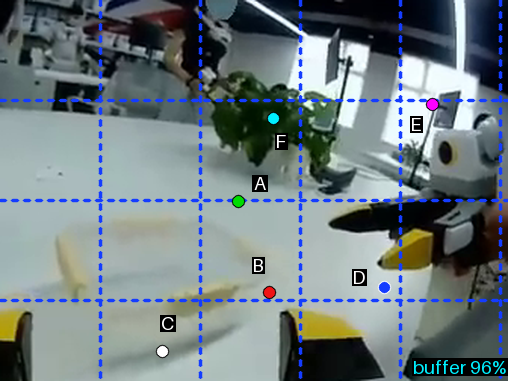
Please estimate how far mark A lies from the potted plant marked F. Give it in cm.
approximately 28.4 cm

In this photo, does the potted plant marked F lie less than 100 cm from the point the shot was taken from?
yes

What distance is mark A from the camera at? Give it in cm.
approximately 66.0 cm

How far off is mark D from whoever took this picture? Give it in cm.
approximately 49.1 cm

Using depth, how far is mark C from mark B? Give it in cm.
approximately 17.6 cm

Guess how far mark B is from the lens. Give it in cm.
approximately 38.8 cm

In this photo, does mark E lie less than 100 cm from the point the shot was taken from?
no

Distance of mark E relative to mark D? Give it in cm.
approximately 298.4 cm

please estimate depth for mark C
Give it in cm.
approximately 24.0 cm

